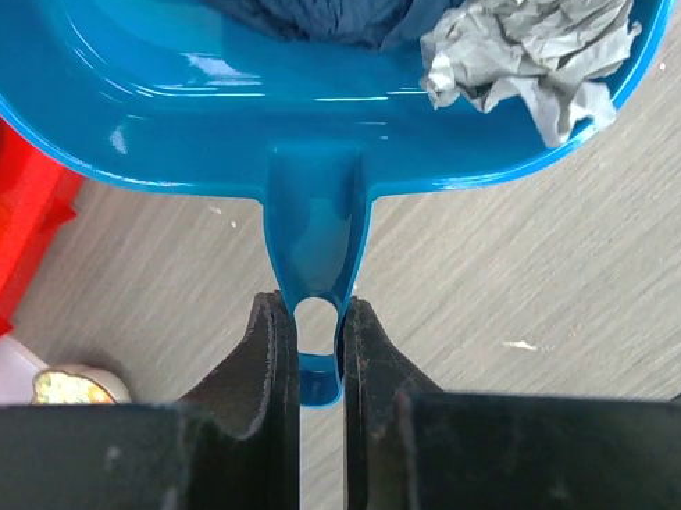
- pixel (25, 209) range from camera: 35 cm
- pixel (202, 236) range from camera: 42 cm
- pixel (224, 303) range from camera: 44 cm
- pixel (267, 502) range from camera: 6 cm
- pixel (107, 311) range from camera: 47 cm
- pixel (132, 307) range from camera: 46 cm
